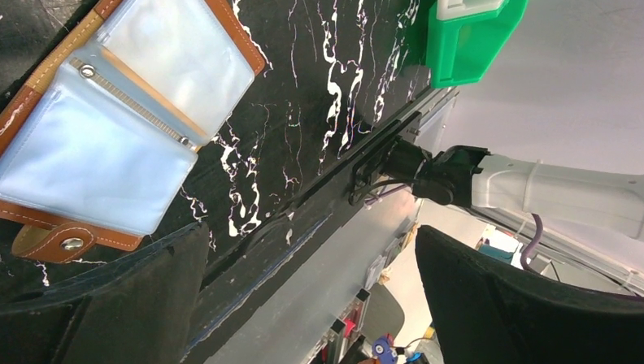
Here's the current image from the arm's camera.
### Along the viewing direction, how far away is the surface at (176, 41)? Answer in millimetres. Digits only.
185

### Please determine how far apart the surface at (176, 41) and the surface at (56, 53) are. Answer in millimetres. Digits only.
55

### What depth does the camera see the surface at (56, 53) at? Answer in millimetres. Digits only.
151

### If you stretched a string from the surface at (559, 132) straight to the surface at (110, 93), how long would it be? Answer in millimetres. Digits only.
737

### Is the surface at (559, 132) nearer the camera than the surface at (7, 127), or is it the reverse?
surface at (7, 127)

